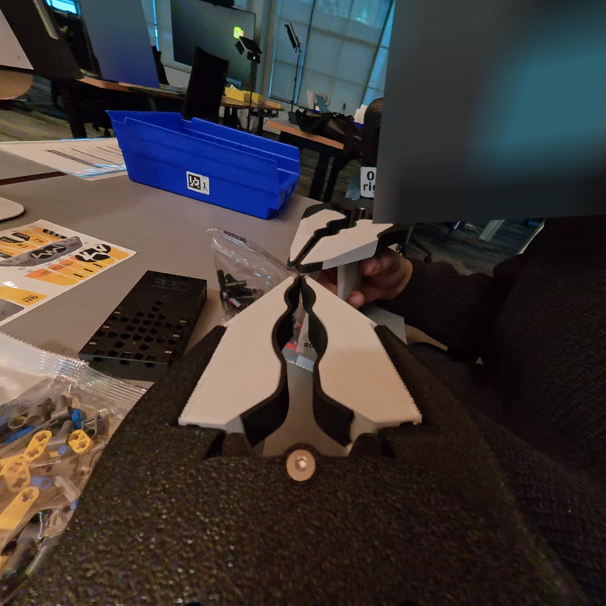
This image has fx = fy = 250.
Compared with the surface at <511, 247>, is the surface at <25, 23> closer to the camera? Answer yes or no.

Yes

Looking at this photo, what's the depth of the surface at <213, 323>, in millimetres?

248 mm

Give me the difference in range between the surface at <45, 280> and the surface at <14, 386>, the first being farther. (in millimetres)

86 mm

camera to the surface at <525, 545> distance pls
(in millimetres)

45 mm

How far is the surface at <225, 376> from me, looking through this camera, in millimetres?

75 mm

